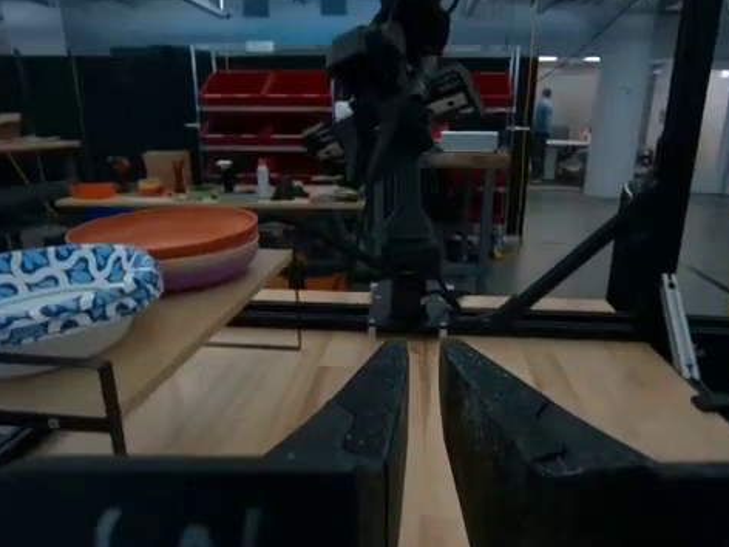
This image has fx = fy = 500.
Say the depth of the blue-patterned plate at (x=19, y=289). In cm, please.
Looks like 44.2 cm.
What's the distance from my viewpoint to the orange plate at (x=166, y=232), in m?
About 0.577 m.
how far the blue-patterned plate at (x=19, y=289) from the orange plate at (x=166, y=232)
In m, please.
Close to 0.165 m.
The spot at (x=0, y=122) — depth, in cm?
I'd estimate 361.3 cm.
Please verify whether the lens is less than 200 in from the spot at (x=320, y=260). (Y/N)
Y.
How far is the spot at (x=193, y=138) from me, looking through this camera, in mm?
4382 mm.
